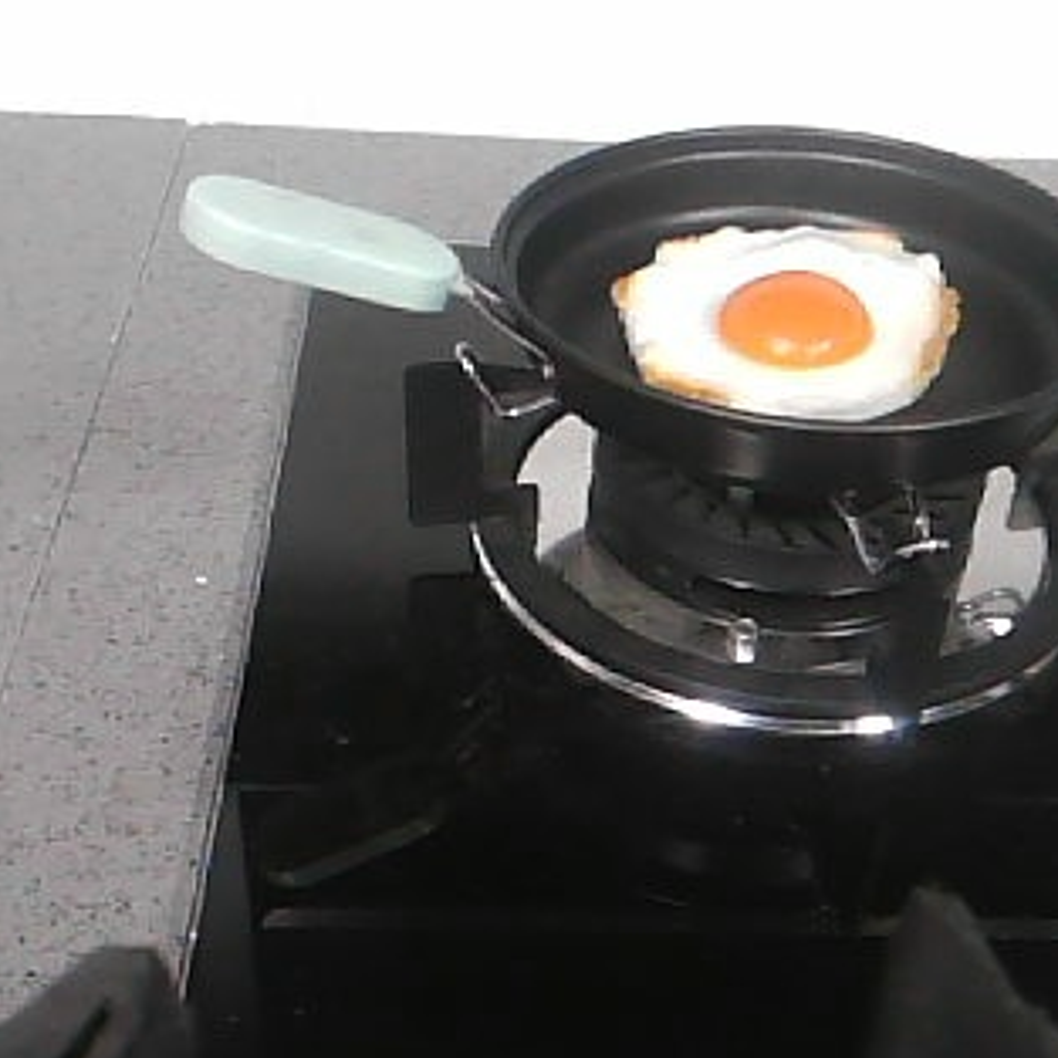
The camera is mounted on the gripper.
Check the length of the pale green handle. -> ~6.5 centimetres
How far away from the viewer does the black frying pan sit? -> ~45.7 centimetres
In this picture, how far from the camera is the pale green handle? -> ~37.8 centimetres
How far is the black frying pan at (1042, 278) from the fried egg at (772, 322)? -> ~8.4 centimetres
